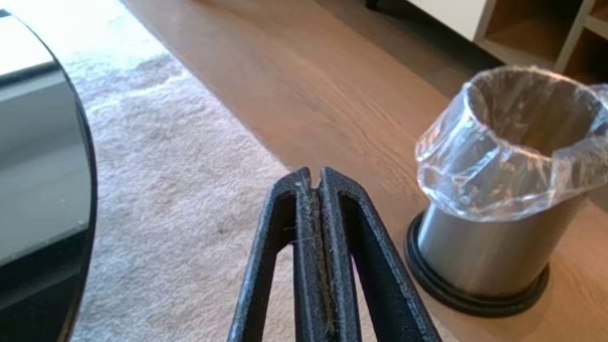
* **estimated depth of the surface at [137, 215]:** 107.7 centimeters
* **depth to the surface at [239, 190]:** 115.0 centimeters
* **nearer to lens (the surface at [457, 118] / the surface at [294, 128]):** the surface at [457, 118]
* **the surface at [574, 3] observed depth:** 146.0 centimeters
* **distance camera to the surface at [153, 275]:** 99.1 centimeters
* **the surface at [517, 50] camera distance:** 133.0 centimeters
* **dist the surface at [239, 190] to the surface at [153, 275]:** 23.3 centimeters
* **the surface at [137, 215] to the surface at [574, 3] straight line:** 101.2 centimeters
